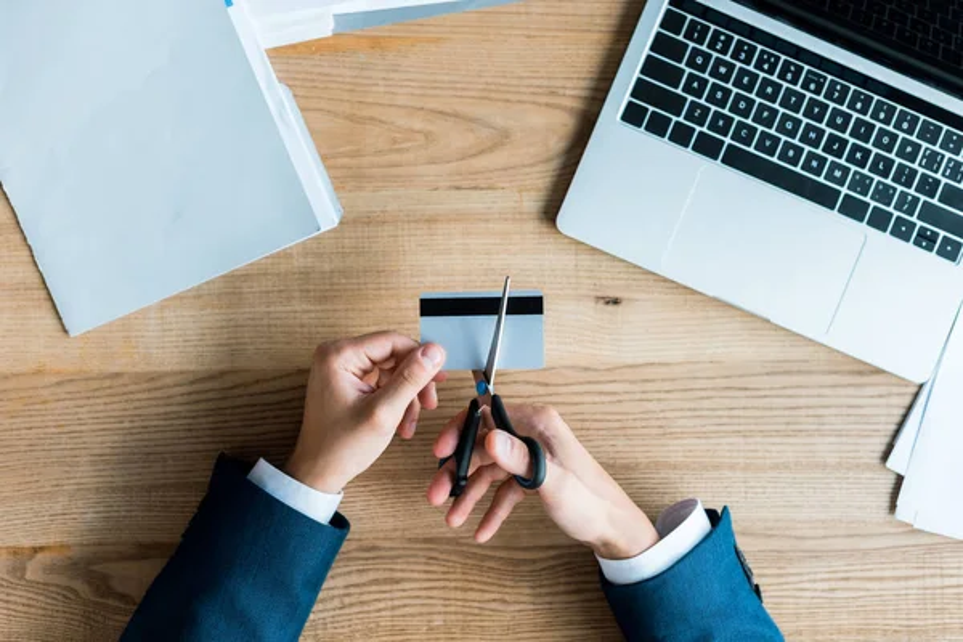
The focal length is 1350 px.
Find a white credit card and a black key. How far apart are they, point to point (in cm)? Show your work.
White credit card: pixel (479, 328), depth ≈ 94.0 cm
Black key: pixel (780, 177), depth ≈ 98.7 cm
Gap in the image plane ≈ 24.7 cm
Depth gap = 98.7 - 94.0 = 4.7 cm
Straight-line distance = √(gap in the image plane² + depth gap²) = √(24.7² + 4.7²) = 25.1 cm
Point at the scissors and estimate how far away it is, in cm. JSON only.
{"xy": [496, 416], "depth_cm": 91.8}
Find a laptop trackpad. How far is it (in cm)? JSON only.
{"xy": [764, 251], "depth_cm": 99.1}
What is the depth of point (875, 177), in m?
0.987
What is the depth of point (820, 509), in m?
1.022
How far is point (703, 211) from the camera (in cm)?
98.9
